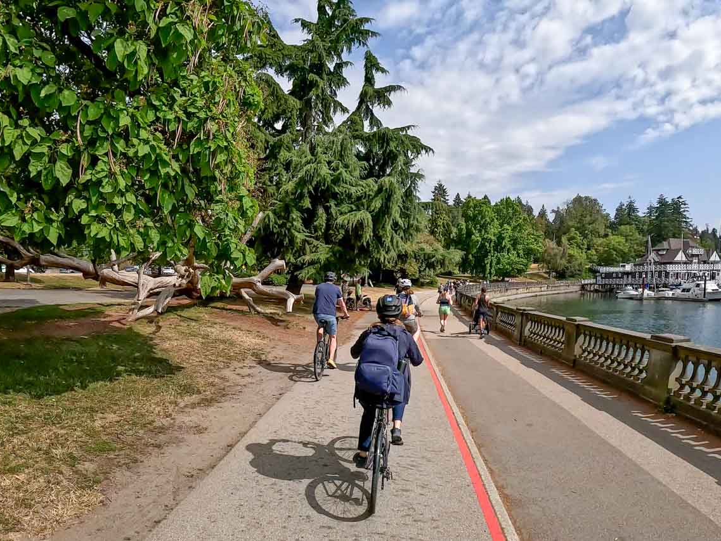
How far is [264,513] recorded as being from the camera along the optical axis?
392 centimetres

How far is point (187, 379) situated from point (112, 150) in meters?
4.70

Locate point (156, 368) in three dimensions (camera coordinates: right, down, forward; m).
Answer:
(-3.80, 1.82, 9.27)

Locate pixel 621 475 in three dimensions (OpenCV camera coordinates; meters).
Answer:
(2.59, 2.04, 4.95)

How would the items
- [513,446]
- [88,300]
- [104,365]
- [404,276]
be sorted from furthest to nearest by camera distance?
[88,300]
[404,276]
[104,365]
[513,446]

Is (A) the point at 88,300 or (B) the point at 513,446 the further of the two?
(A) the point at 88,300

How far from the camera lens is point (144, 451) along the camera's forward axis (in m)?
5.43

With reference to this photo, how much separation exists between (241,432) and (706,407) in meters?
6.00

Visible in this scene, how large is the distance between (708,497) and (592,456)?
1.16 meters

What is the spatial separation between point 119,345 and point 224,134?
19.9ft

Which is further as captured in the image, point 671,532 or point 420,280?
point 420,280

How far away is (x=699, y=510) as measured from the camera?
421 cm

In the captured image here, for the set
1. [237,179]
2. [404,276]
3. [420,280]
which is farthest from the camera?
[420,280]

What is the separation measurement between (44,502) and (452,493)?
3374 mm

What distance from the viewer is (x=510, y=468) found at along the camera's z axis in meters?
5.18

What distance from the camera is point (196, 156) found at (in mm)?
6226

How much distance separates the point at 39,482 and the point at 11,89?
387cm

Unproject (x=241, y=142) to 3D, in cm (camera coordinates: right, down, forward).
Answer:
(-224, -242, 940)

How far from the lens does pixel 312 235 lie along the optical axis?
21.5m

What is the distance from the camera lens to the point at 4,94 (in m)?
5.36

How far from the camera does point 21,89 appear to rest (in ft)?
16.3

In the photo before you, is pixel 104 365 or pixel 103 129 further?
pixel 104 365

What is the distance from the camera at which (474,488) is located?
4.50 m
